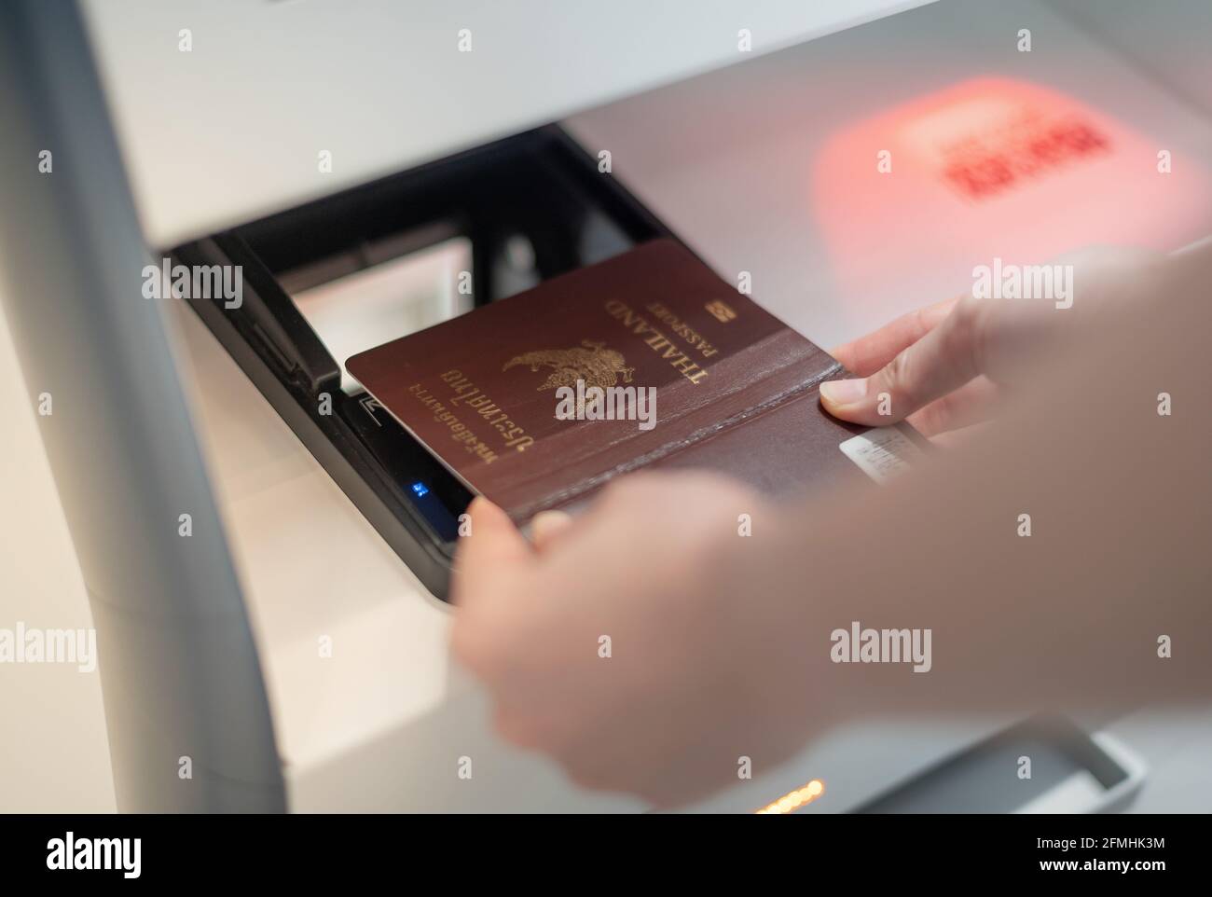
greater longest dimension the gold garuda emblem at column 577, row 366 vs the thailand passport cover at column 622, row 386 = thailand passport cover
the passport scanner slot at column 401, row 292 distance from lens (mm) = 639
